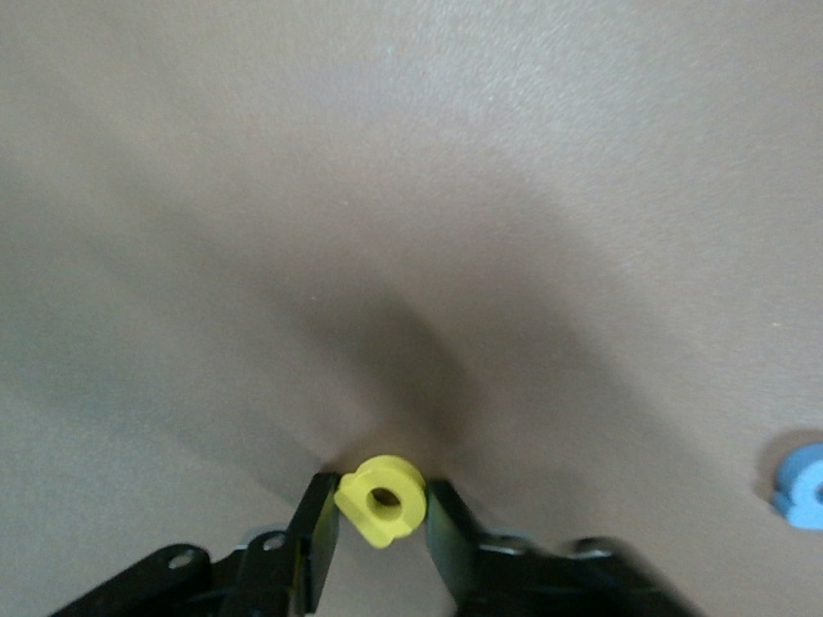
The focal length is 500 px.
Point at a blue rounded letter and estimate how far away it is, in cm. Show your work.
Pixel: (804, 485)
Edge pixels: (796, 449), (796, 527)
Size in pixels = 527 − 449 = 78 px
Physical size ≈ 2.2 cm
Depth = focal length × physical size ÷ size in pixels = 500 × 2.2 ÷ 78 = 14.1 cm
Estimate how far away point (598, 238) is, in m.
0.126
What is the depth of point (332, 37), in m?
0.118
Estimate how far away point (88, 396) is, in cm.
15.2
